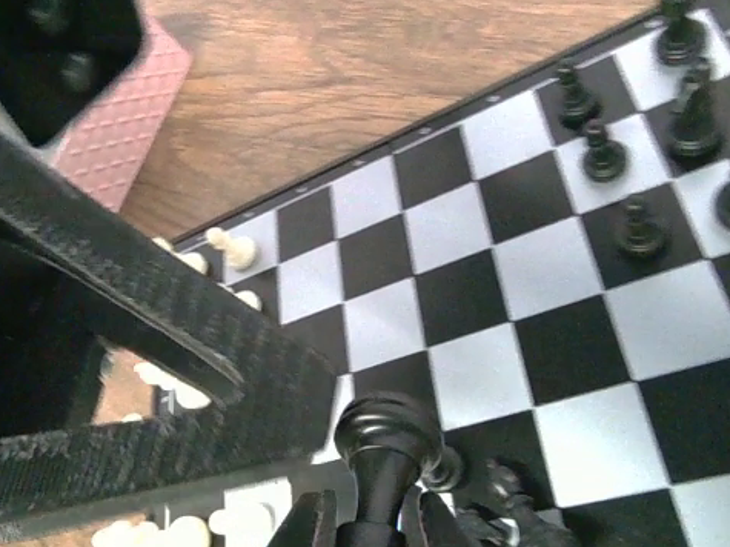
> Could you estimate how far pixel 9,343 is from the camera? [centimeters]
That's 12.0 centimeters.
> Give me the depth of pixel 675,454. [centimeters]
The depth is 16.7 centimeters.
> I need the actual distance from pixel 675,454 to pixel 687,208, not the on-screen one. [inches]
~3.1 inches
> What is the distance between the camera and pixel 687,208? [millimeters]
About 196 millimeters.
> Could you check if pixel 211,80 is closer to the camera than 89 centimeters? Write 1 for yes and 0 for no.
1
